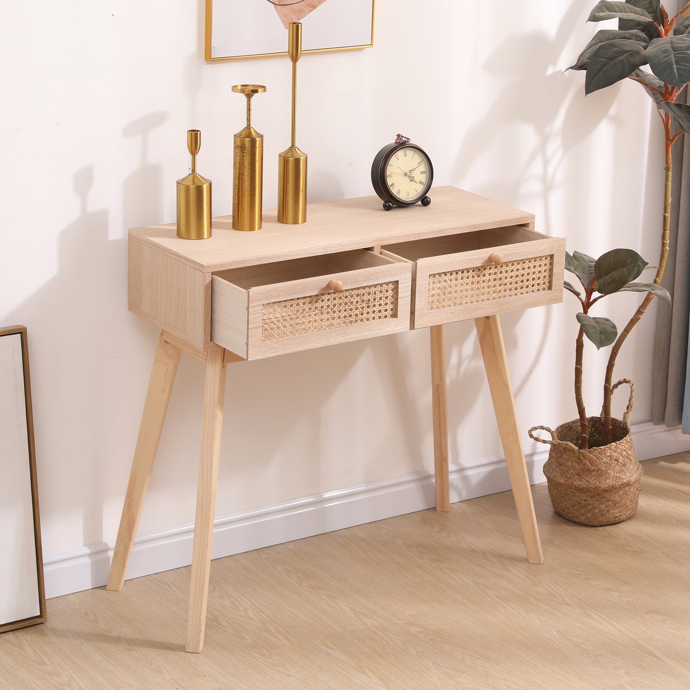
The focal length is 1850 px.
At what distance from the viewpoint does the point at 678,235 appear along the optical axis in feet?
16.7

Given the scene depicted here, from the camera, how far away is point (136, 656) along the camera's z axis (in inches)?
144

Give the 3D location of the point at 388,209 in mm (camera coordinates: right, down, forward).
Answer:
(95, -293, 4003)

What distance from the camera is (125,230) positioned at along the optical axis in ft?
12.5

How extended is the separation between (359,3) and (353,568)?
130 centimetres

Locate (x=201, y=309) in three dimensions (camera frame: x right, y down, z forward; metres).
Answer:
(-0.26, -0.06, 3.38)

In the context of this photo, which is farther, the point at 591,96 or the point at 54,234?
the point at 591,96

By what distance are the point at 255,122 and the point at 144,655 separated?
3.78 ft

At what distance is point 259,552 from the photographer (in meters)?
4.43

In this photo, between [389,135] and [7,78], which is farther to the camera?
[389,135]

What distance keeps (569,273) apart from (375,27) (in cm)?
137

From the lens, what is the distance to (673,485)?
5164 mm

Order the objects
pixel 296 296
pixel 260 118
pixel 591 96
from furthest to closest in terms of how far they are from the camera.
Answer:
1. pixel 591 96
2. pixel 260 118
3. pixel 296 296

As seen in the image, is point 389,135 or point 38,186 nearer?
point 38,186

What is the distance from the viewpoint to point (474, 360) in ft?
15.9

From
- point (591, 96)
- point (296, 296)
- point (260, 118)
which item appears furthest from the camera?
point (591, 96)

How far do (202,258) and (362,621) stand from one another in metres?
0.98

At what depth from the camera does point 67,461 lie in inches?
155

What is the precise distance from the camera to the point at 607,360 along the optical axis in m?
5.28

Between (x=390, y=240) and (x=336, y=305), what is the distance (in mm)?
291

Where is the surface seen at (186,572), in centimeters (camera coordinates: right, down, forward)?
(-36, 52, 425)

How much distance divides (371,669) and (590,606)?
66 cm

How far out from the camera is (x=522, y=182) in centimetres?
469
